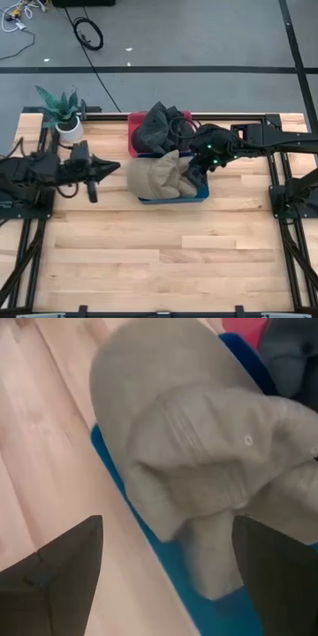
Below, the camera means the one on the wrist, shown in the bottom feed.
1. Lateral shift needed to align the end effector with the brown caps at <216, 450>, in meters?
right: 0.043
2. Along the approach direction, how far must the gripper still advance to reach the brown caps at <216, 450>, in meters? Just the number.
0.110
